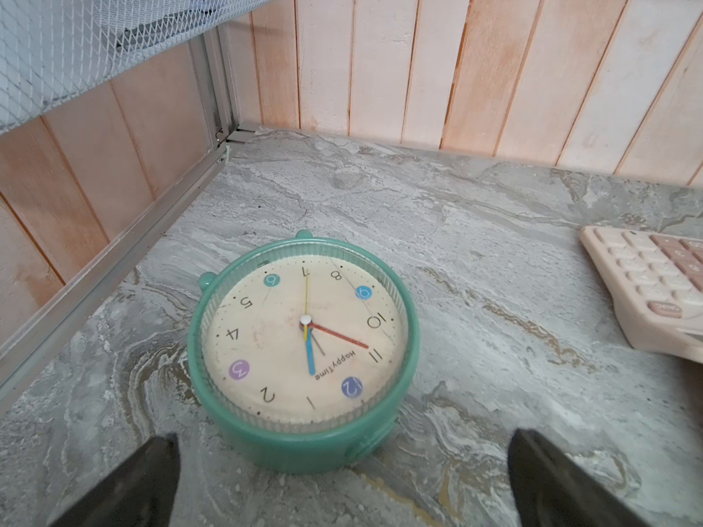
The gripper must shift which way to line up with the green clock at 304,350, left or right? That's left.
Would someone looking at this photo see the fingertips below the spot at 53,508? No.
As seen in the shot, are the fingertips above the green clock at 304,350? No.
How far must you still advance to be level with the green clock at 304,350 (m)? Close to 0.070 metres.
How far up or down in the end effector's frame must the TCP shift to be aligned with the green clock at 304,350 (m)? Move 0.032 metres down.
